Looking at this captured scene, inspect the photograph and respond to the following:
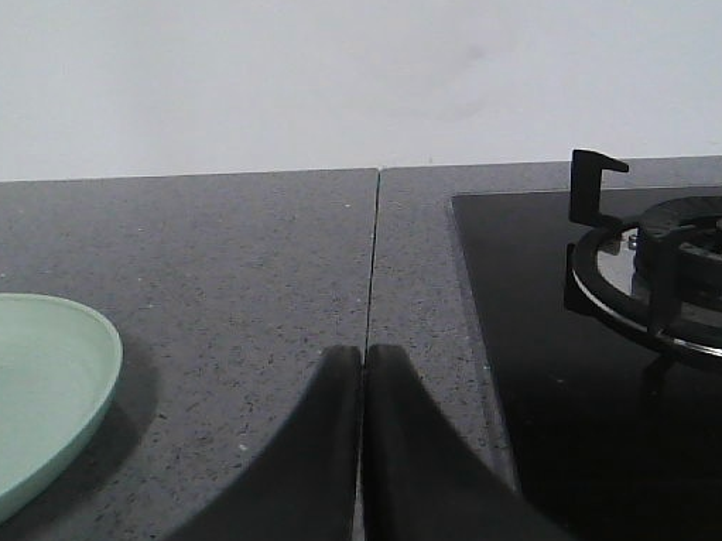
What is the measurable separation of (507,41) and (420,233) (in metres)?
0.234

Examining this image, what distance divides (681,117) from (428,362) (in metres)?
0.426

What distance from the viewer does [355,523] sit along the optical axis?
10.1 centimetres

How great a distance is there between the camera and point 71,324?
14.05 inches

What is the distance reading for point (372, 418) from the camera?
0.314 feet

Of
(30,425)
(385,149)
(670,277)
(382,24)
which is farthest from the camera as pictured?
(385,149)

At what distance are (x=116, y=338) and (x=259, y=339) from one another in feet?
0.241

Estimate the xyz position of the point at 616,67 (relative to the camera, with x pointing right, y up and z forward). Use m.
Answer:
(0.228, 0.181, 0.613)

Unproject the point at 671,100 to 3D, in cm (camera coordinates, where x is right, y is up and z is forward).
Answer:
(28.0, 15.3, 62.3)

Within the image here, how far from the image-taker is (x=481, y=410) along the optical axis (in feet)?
1.010

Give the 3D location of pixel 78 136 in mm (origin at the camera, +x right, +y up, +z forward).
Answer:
(-267, 127, 660)

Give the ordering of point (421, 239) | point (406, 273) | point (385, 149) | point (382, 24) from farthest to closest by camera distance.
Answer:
point (385, 149) > point (382, 24) > point (421, 239) > point (406, 273)

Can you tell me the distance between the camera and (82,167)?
67.2 cm

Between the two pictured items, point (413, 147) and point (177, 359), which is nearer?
point (177, 359)

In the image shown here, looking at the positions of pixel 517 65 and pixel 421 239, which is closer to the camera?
pixel 421 239

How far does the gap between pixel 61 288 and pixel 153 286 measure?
59 millimetres

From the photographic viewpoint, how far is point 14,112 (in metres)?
0.652

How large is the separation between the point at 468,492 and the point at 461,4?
58.6 centimetres

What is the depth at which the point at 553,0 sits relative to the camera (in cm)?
59.3

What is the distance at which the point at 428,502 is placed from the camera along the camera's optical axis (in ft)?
0.242

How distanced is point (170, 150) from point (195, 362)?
36.1 centimetres

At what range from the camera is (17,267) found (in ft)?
1.557

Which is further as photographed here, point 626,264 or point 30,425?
point 626,264
